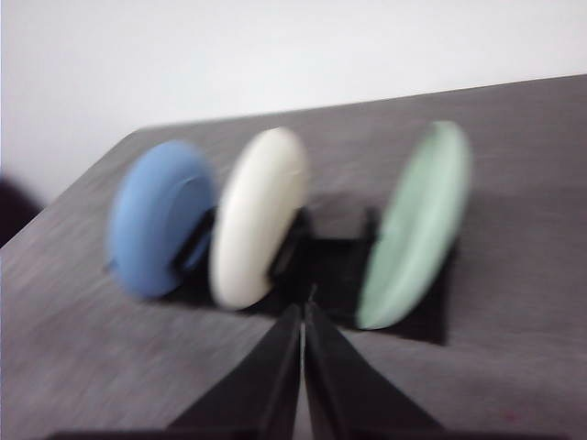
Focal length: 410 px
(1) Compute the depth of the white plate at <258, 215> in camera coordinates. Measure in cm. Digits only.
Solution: 36.5
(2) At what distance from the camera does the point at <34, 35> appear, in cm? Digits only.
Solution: 95.7
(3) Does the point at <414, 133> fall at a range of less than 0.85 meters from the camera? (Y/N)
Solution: Y.
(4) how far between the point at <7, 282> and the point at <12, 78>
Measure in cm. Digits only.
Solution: 66.1
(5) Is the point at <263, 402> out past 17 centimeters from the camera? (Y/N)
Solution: N.
